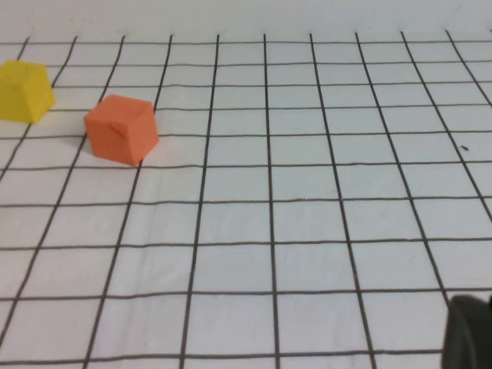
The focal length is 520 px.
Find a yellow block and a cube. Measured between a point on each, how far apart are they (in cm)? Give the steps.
Yellow block: pixel (22, 90), depth ≈ 34.7 cm
Cube: pixel (122, 129), depth ≈ 31.7 cm
Difference across the image ≈ 8.0 cm
Depth difference = 34.7 - 31.7 = 3.0 cm
Distance = √(difference across the image² + depth difference²) = √(8.0² + 3.0²) = 8.5 cm
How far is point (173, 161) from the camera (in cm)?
33.5
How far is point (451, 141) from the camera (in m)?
0.356
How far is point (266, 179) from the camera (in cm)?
32.5
